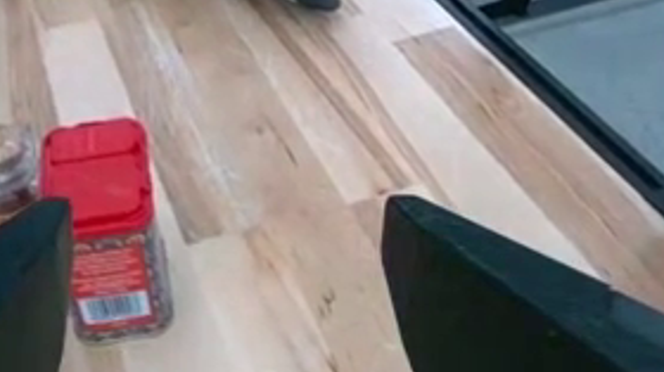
(1) Nearer to camera: the spot at pixel 309,148, or the spot at pixel 532,22?
Solution: The spot at pixel 309,148.
(2) Give me the direct distance from the spot at pixel 309,148 to the spot at pixel 484,202. I need it in cm.
Solution: 9.8 cm.
(3) If I'm looking through this camera, how far away is the spot at pixel 631,257 in cm?
Solution: 40.3 cm.
(4) Check whether the distance from the camera to the spot at pixel 484,202 is below 80 cm. Answer yes or no.
Solution: Yes.
(5) Determine whether the spot at pixel 15,138 is positioned farther from the camera than the spot at pixel 352,110. Answer yes or no.
Solution: No.
(6) Please estimate how far the spot at pixel 646,271 lies from the spot at pixel 532,22. I need it in cm.
Solution: 154.9 cm.
